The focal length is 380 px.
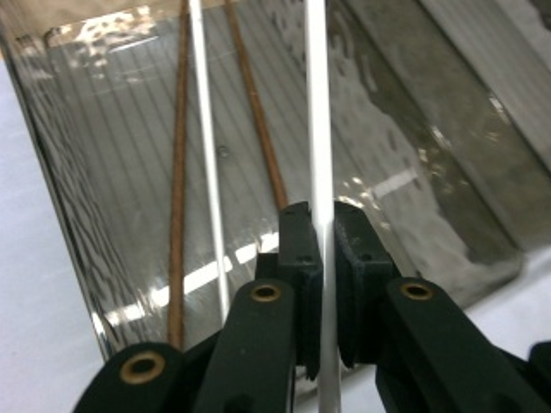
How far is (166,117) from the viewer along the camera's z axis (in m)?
0.232

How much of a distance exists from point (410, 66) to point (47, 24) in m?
0.228

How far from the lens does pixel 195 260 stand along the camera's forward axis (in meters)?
0.203

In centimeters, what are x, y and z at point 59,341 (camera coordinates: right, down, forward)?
(-10.5, 6.6, 18.4)

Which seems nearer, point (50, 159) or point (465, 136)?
point (50, 159)

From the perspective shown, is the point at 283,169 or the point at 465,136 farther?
the point at 283,169

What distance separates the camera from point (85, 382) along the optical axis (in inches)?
7.04

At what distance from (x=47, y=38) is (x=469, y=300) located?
308mm

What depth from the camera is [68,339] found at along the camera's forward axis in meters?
0.185

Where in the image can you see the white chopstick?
(315, 155)

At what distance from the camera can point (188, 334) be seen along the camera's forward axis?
189 millimetres

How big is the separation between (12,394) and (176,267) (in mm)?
91

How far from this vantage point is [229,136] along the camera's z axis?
233 mm

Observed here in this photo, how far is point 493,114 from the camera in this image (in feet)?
0.566

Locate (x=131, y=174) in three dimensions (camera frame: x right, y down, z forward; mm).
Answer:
(-82, -18, 217)

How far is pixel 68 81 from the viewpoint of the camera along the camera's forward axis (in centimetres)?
23.4

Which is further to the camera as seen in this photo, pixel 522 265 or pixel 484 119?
pixel 522 265

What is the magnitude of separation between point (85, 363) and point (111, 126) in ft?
0.432
